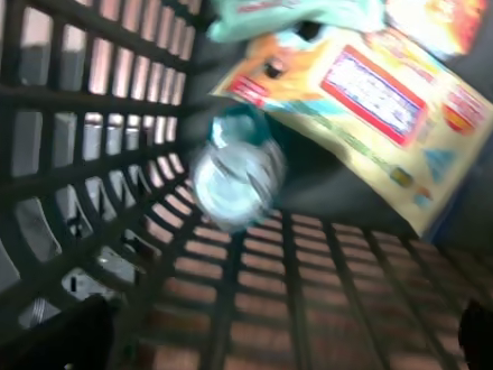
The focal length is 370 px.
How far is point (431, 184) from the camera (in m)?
0.295
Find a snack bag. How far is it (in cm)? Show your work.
Location: (258, 9)
Edge pixels: (219, 14), (383, 14)
Apparent size = 383 - 219 = 164 px
Real size ≈ 11.8 cm
Depth = focal length * real size / apparent size = 370 * 11.8 / 164 = 26.6 cm
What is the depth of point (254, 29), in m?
0.263
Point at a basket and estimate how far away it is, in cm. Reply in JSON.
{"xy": [313, 302], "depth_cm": 19.6}
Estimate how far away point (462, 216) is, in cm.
33.0
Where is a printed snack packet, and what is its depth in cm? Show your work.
Location: (368, 96)
Edge pixels: (266, 35), (466, 172)
Apparent size = sqrt((466 - 266)^2 + (172 - 35)^2) = 242 px
Real size ≈ 19.6 cm
Depth = focal length * real size / apparent size = 370 * 19.6 / 242 = 30.0 cm
